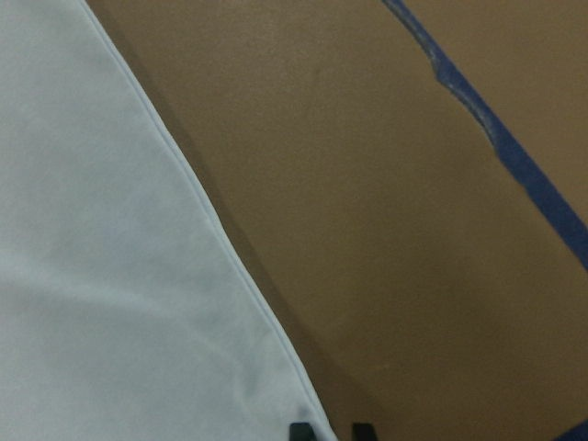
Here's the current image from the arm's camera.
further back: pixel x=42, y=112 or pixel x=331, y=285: pixel x=42, y=112
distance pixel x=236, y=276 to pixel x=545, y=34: 16.6 cm
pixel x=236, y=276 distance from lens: 18.2 cm
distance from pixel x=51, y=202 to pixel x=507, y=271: 20.4 cm
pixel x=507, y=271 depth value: 16.5 cm
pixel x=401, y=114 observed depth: 18.3 cm
